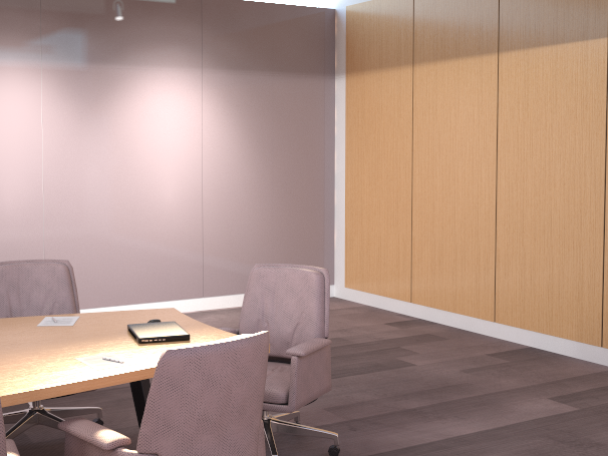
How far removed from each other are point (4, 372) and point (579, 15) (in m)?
5.04

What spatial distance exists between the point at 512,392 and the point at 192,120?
4124mm

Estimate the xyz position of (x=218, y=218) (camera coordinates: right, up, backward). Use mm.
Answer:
(-843, 90, -8709)

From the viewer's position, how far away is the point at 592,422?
5.26 meters

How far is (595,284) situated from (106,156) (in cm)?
431

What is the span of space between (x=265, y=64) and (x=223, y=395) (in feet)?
20.5

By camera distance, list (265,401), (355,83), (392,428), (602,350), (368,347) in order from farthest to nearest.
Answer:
1. (355,83)
2. (368,347)
3. (602,350)
4. (392,428)
5. (265,401)

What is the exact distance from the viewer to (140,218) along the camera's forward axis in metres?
8.27

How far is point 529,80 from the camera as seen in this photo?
707cm

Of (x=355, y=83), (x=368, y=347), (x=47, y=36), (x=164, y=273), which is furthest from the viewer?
(x=355, y=83)

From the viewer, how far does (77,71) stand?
7828 millimetres

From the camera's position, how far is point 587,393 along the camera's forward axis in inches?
231

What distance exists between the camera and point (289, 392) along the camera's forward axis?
4.30 m

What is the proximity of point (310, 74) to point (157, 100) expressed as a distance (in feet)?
5.72

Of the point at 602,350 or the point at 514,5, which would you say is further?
the point at 514,5

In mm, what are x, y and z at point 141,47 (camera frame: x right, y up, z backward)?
(-1499, 1670, -8134)

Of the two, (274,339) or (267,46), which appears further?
(267,46)

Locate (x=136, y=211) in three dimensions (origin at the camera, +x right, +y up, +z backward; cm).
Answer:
(-156, 15, -824)

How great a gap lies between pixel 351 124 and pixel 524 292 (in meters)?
2.76

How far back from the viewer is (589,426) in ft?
17.0

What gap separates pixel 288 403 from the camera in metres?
4.30

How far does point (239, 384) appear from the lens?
305 centimetres

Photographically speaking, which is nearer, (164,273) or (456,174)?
(456,174)
